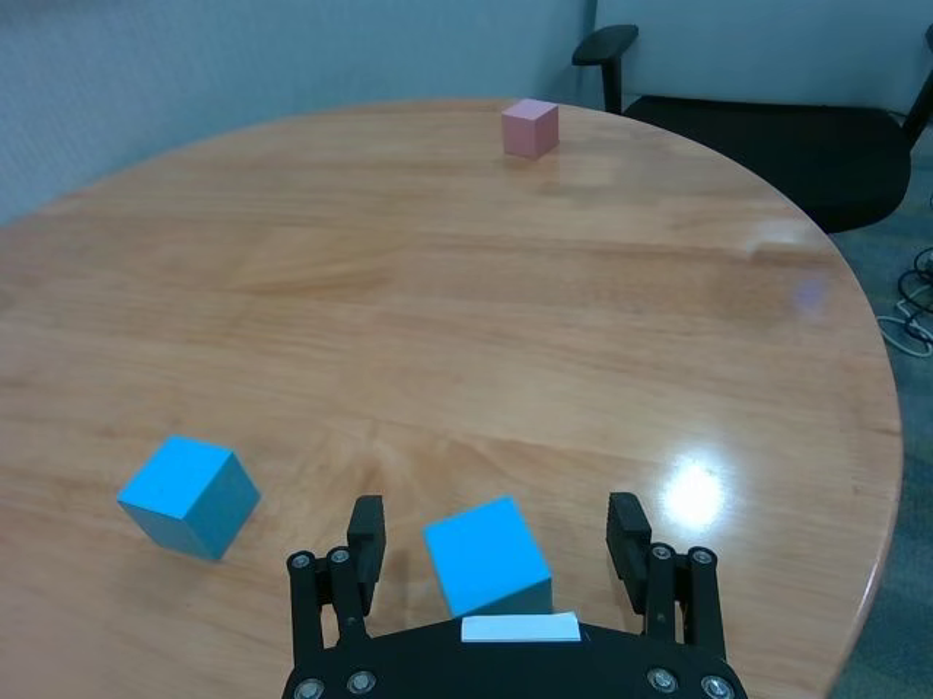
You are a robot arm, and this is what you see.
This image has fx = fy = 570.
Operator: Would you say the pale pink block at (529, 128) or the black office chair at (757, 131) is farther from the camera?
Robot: black office chair
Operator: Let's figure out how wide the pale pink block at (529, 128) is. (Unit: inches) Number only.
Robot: 1.6
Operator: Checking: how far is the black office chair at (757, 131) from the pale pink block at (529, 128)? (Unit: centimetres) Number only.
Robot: 92.8
